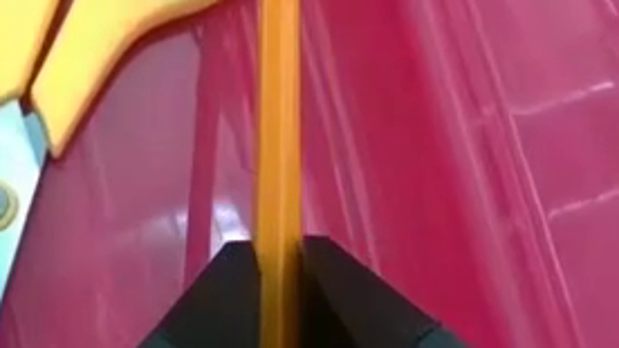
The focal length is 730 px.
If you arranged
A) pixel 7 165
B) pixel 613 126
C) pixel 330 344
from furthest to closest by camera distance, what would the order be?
pixel 613 126, pixel 7 165, pixel 330 344

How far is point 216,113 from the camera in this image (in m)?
0.18

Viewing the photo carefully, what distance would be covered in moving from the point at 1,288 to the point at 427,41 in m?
0.13

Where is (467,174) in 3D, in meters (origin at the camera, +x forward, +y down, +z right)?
(0.199, 0.000, 0.040)

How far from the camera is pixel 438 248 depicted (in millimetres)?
189

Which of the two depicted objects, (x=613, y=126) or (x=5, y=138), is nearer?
(x=5, y=138)

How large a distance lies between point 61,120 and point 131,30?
0.095ft

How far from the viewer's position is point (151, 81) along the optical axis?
179 mm

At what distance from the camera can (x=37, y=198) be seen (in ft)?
0.53

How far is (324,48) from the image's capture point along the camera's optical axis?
193mm

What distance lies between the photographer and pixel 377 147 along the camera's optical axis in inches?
7.51

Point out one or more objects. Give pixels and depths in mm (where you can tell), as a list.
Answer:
- thin orange pencil (274, 7)
- yellow-handled scissors (48, 63): 160 mm

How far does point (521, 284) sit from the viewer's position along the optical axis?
0.637ft

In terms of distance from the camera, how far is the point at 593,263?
0.669 ft

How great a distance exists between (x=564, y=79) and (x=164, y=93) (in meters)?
0.12

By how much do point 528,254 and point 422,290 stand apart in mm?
33

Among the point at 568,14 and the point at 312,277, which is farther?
the point at 568,14

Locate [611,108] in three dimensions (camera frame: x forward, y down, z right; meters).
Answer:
(0.222, -0.019, 0.084)
